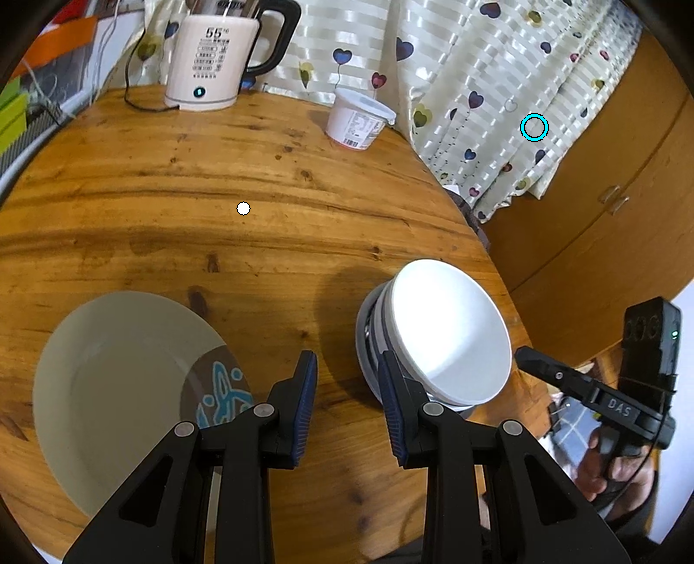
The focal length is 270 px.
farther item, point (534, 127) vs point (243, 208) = point (534, 127)
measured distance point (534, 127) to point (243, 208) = 97.5 cm
